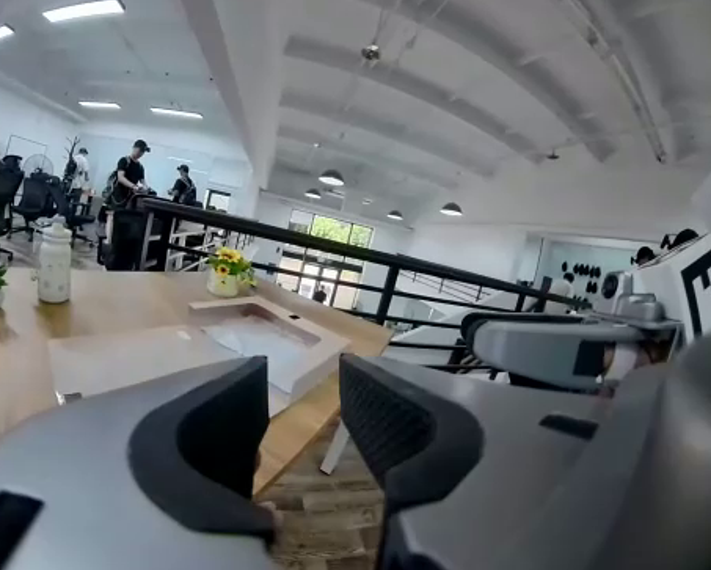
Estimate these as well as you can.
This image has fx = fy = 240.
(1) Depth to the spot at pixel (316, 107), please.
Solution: 3.91 metres.
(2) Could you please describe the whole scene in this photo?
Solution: The photo shows a bright indoor space with white walls, a high ceiling and hanging lamps. In front is a wooden table with a pale open box, a bottle and a small pot of yellow flowers, with a black railing behind it. A few people are in the background, and dark gripper fingers fill the foreground.
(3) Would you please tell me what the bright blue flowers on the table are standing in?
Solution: The flowers on the table are actually yellow, and they are in a small pale pot.
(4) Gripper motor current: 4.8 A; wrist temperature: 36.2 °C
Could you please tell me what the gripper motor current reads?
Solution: The gripper motor current reads 4.8 A.
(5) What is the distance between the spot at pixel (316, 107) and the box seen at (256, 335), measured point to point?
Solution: 5.01 metres.
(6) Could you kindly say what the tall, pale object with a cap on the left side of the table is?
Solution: A white bottle
